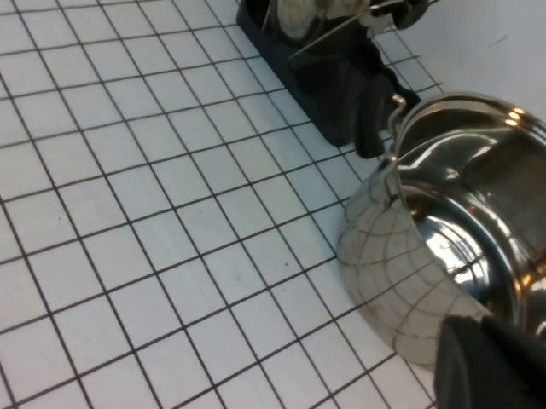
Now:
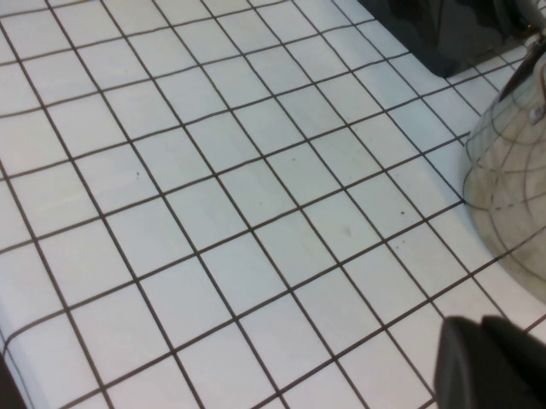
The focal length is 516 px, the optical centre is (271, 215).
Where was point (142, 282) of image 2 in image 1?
[55, 316]
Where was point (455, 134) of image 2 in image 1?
[339, 197]
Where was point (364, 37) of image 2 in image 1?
[274, 104]
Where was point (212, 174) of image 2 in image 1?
[126, 221]
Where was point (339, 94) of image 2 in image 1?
[246, 155]
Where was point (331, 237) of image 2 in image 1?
[224, 282]
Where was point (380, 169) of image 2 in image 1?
[273, 225]
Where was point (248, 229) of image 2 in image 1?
[153, 273]
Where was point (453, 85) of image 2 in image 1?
[343, 154]
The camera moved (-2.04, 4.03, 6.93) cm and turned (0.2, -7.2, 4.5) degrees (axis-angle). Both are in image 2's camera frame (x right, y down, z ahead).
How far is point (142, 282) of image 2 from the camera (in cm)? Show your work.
Same point in image 1: (55, 316)
Lens distortion: small
With the camera's turn undone = (55, 316) rotated by (-0.2, 7.2, -4.5) degrees = (136, 327)
Disparity in y = 327 - 282 = 45 px
Pixels from centre = 327 - 215 = 112 px
Depth = (focal length × move down - pixels from centre × move ahead) / disparity = (516 × 4.03 - 112 × 6.93) / 45 = (2079.48 - 776.16) / 45 = 1303.32 / 45 = 29.0 cm
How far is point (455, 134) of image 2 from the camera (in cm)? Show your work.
Same point in image 1: (339, 197)
Lens distortion: small
With the camera's turn undone = (339, 197) rotated by (-0.2, 7.2, -4.5) degrees = (405, 190)
Disparity in y = 190 - 134 = 56 px
Pixels from centre = 190 - 215 = -25 px
Depth = (focal length × move down - pixels from centre × move ahead) / disparity = (516 × 4.03 - (-25) × 6.93) / 56 = (2079.48 - (-173.25)) / 56 = 2252.73 / 56 = 40.2 cm
